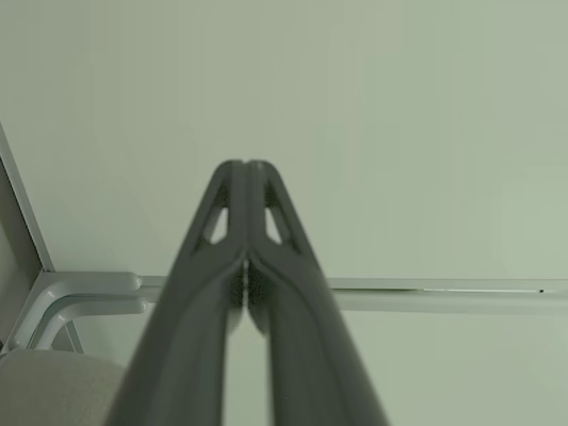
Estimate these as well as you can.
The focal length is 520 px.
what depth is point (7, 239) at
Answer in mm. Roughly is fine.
911
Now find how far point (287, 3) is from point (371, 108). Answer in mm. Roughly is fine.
187
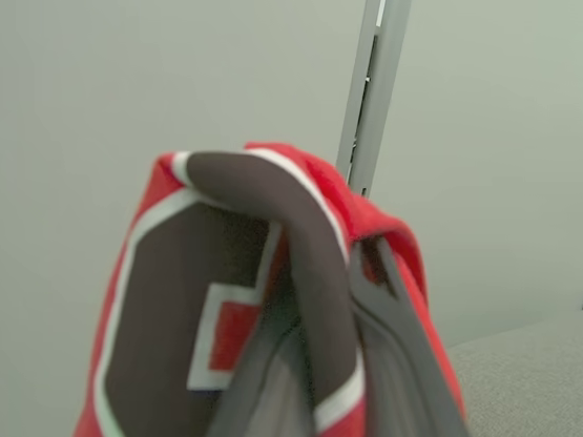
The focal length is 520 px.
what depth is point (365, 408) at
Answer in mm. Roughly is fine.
67
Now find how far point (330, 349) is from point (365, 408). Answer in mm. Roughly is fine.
9
